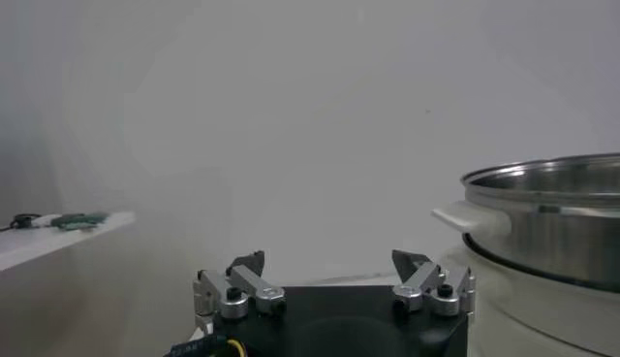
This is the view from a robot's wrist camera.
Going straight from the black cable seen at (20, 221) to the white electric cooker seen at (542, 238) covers 76.4 cm.
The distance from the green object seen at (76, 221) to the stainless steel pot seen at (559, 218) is 59.5 cm.
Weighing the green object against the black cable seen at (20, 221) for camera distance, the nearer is the green object.
